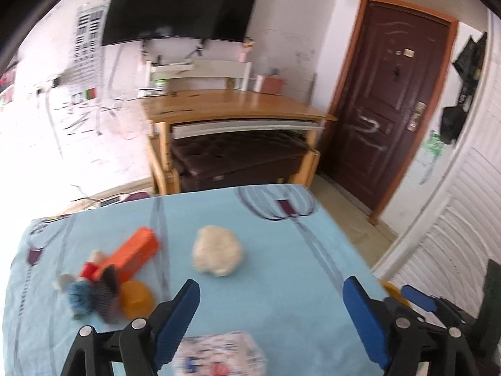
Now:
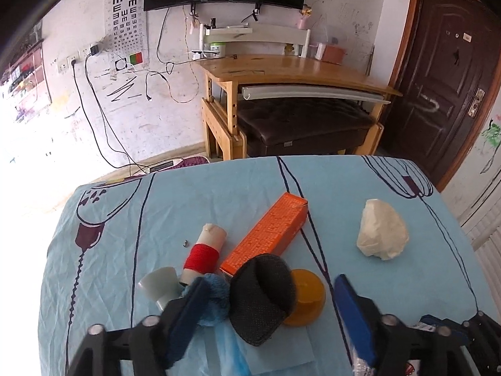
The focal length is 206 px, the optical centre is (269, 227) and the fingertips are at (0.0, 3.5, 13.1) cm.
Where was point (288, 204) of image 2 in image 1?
[140, 235]
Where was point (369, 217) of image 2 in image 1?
[199, 240]
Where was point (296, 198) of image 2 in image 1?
[146, 230]
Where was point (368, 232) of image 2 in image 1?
[196, 253]
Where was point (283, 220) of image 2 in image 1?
[134, 247]
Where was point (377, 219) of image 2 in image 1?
[204, 242]
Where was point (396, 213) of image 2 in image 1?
[228, 235]
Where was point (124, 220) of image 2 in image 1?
[54, 247]
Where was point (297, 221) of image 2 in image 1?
[146, 247]
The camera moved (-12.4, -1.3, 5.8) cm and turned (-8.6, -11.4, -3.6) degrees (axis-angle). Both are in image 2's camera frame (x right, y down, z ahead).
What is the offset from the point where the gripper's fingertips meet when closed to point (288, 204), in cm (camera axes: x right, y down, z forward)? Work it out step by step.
In image 1: (140, 235)
Lens distortion: too large to triangulate
Depth by eye: about 17.7 cm
Right of the camera = (x - centre x) * depth / focal length = (288 - 269) * 17.7 / 206 = 1.6 cm
Down from the camera = (y - centre y) * depth / focal length = (204 - 227) * 17.7 / 206 = -2.0 cm
Offset = (right, down, depth) - fingertips = (1.6, -2.0, 17.7) - (0.0, 3.5, 13.1) = (1.6, -5.5, 4.6) cm
If I closed now, would that point be between the fingertips? no
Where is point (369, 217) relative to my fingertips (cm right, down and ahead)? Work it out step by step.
In image 1: (199, 240)
Lens distortion: too large to triangulate
Depth by eye: about 17.0 cm
Right of the camera: about 9.0 cm
Down from the camera: about -0.9 cm
Offset = (right, down, depth) - fingertips = (9.0, -0.9, 17.0) - (0.0, 3.5, 13.1) = (9.0, -4.4, 3.9) cm
If I closed now, would that point be between the fingertips? no
